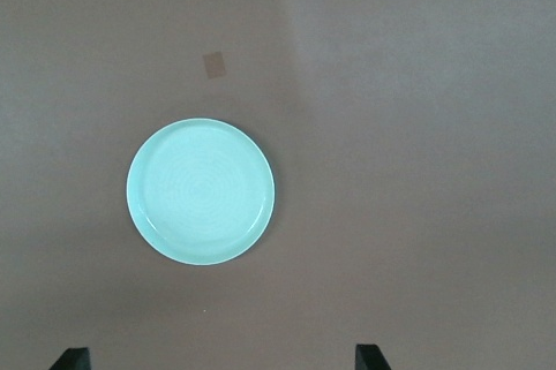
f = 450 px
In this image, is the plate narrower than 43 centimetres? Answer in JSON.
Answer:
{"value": true}
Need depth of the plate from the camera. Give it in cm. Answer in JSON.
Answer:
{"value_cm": 56.9}
